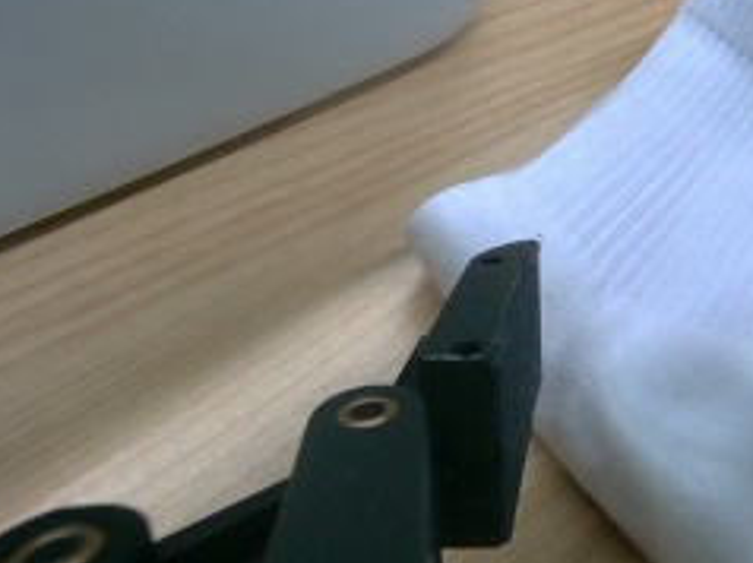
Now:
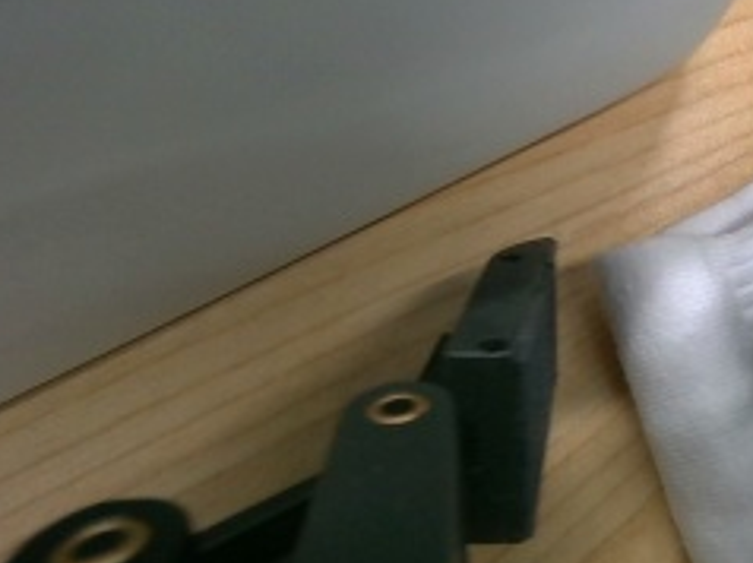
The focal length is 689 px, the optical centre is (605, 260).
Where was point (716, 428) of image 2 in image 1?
hidden
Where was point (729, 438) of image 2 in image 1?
hidden
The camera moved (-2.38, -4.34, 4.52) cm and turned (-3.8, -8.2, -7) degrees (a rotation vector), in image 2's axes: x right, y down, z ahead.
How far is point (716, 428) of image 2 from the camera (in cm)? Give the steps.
Same point in image 1: hidden, so can't triangulate
Depth by eye ≈ 13.1 cm
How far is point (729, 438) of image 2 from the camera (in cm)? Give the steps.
Same point in image 1: hidden, so can't triangulate
Depth by eye ≈ 13.1 cm
